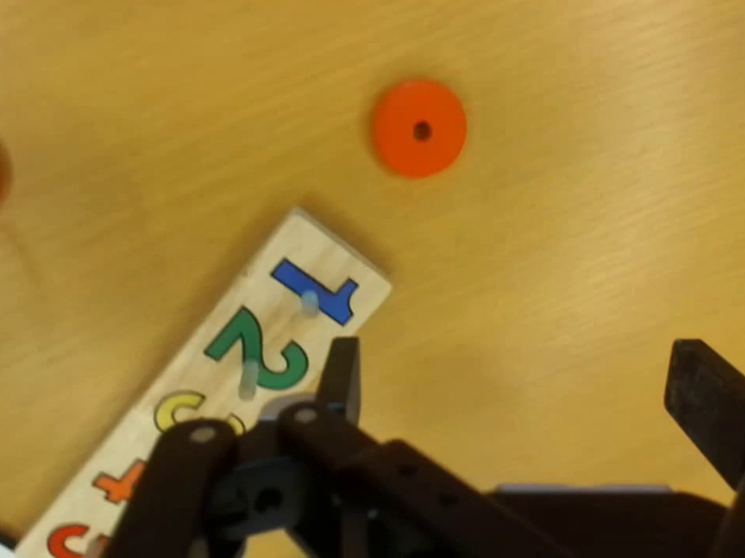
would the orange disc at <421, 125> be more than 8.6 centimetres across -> No.
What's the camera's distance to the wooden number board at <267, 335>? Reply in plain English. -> 24.6 centimetres.
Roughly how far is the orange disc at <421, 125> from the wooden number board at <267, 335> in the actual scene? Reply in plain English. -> roughly 10.9 centimetres
